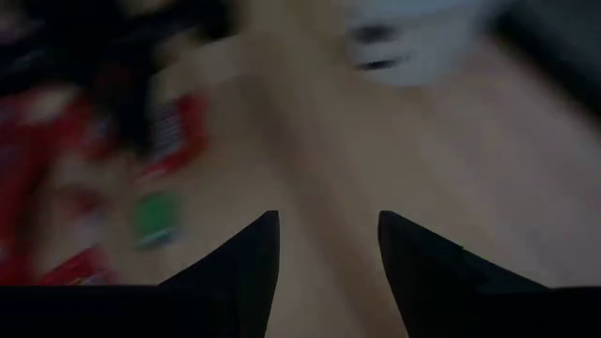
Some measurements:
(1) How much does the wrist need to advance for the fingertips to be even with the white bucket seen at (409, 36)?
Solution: around 15.9 cm
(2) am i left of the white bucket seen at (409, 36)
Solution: yes
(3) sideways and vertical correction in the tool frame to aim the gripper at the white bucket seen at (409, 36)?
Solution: 7.1 cm to the right, 7.1 cm up
